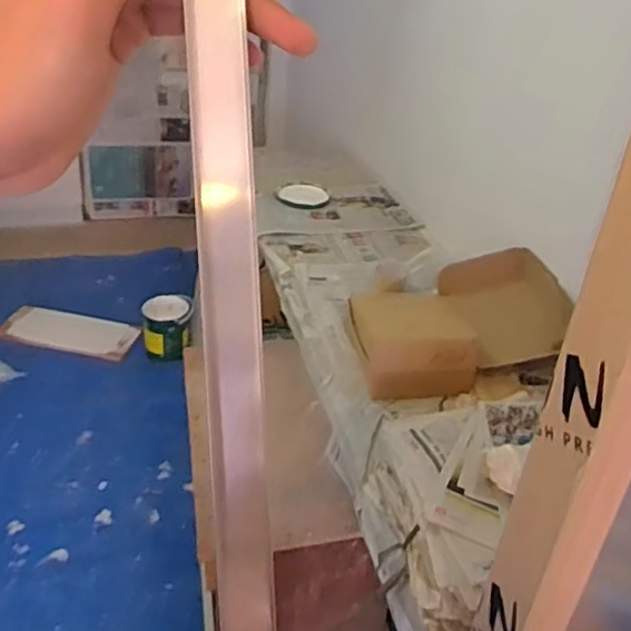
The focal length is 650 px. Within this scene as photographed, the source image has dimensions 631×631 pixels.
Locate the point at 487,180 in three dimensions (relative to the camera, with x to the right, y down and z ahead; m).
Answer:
(0.529, -0.413, 1.945)

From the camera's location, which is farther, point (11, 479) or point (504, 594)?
point (11, 479)

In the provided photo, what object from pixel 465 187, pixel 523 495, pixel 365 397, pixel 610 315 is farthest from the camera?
pixel 465 187

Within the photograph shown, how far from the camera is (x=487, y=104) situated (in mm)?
1945

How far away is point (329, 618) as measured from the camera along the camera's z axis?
4.657 feet

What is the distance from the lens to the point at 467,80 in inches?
80.03

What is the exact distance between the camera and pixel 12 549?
1.977 m

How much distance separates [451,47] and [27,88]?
2.169 meters

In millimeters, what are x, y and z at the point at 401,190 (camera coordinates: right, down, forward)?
(316, -459, 2347)

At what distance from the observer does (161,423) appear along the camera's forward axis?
2.419 m

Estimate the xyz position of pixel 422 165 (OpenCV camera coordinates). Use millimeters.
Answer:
(377, -530, 2241)

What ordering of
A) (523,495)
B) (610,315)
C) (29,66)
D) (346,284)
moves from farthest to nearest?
(346,284) > (523,495) > (610,315) > (29,66)

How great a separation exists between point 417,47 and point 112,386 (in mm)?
1736

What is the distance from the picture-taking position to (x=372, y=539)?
110.3cm

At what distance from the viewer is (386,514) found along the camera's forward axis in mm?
1086

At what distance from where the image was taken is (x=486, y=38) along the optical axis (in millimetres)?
1953

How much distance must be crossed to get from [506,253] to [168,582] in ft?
4.221

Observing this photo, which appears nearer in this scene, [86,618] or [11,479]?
[86,618]

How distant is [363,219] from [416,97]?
557 millimetres

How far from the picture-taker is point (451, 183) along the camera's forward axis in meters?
2.093

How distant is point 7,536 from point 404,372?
1.381m

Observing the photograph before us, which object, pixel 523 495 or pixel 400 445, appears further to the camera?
pixel 400 445

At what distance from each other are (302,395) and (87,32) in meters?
1.563
